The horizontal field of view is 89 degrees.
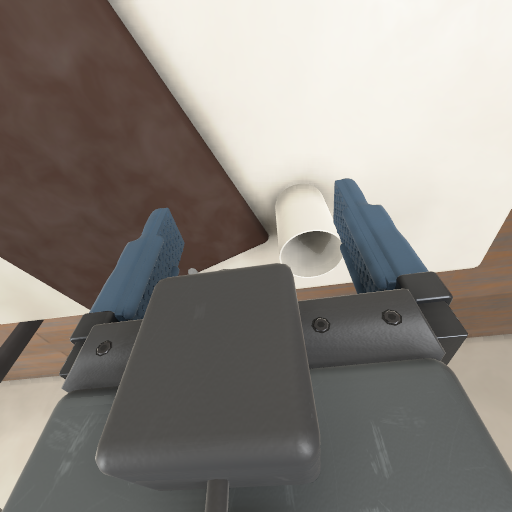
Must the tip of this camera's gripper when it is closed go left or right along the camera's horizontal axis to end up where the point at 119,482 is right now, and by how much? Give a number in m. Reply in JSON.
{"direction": "left", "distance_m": 0.024}

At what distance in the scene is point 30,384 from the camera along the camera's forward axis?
2.390m

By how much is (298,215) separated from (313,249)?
0.217ft

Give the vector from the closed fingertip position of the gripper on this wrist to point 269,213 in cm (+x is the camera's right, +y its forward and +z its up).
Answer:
(2.0, 19.9, 3.3)

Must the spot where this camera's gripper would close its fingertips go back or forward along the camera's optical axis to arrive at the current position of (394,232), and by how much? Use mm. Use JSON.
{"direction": "back", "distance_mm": 53}

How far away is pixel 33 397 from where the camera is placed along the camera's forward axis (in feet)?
7.514

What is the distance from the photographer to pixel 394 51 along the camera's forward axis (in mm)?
239

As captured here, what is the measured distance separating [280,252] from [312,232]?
95mm

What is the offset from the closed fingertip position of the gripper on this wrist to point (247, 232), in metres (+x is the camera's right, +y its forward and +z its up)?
(-0.010, 0.198, 0.007)

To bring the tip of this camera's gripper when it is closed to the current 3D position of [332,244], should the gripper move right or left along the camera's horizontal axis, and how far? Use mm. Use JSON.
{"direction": "right", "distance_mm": 90}

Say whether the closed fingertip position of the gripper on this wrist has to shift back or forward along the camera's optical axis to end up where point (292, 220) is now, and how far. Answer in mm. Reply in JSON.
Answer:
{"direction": "forward", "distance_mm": 118}

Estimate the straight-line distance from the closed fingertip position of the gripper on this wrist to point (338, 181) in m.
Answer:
0.051

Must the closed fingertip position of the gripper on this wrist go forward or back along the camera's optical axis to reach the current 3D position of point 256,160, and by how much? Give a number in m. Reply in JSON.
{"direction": "forward", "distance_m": 0.150}

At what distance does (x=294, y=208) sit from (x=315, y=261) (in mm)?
69

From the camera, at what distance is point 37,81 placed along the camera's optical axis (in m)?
0.237

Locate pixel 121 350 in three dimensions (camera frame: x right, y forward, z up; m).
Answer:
(-0.037, 0.073, -0.026)

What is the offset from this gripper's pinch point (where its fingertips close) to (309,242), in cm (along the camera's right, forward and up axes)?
(7.1, 18.0, -0.8)

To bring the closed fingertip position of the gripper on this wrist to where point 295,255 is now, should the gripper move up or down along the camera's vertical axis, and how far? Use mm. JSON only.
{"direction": "down", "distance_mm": 24}

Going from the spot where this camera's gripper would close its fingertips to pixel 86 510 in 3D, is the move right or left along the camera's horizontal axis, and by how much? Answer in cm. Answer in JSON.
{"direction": "left", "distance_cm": 2.9}

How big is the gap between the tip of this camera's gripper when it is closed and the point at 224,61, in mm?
180
